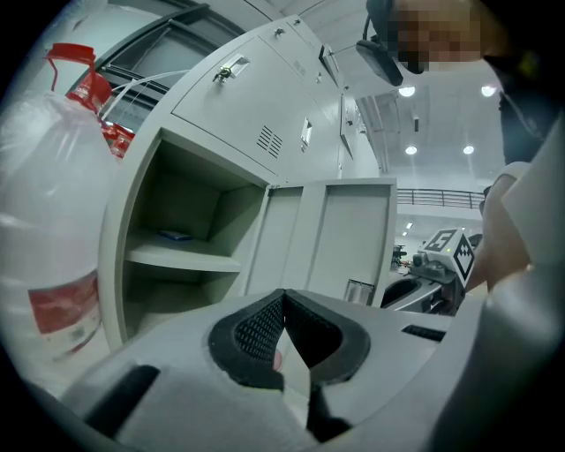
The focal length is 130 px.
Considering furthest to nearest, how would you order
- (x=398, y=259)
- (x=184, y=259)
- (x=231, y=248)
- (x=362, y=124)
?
(x=398, y=259) → (x=362, y=124) → (x=231, y=248) → (x=184, y=259)

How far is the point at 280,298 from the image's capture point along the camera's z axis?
0.304 ft

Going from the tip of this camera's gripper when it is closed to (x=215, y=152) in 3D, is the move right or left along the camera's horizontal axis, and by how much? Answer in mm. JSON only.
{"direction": "left", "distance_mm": 132}

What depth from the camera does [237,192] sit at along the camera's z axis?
471 mm

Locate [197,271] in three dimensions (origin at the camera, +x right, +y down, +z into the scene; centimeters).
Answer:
(-39.3, 21.8, 52.9)

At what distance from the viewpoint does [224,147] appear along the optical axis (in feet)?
0.730

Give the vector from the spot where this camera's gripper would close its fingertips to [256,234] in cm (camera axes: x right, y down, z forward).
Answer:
(-7.1, -2.9, 20.2)

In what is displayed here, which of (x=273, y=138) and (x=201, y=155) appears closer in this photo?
(x=201, y=155)

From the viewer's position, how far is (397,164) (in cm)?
496.2

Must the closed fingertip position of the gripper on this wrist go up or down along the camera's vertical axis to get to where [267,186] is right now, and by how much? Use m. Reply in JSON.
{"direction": "up", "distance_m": 0.143}

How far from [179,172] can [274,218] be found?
0.415m

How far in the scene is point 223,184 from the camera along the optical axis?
0.452 m

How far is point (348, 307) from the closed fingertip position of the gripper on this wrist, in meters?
0.052

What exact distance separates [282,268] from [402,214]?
769.8 cm

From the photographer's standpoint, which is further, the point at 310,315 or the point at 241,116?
the point at 241,116

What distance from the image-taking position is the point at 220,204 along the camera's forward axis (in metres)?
0.561

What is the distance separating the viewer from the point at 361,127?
0.951 m

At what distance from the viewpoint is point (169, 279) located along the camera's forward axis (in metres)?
0.451

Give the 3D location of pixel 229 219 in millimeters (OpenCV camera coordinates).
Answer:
(-191, -17, 458)

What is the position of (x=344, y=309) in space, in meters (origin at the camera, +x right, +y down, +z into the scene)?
(0.036, 0.051, 0.067)

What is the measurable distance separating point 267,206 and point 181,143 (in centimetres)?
22.6

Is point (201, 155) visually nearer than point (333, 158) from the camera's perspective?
Yes

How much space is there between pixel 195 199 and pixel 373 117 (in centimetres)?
599.5

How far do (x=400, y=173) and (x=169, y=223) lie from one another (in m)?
8.243

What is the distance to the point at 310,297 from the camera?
0.087 m

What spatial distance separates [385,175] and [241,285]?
8121 millimetres

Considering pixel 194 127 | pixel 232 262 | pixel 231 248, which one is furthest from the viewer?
pixel 231 248
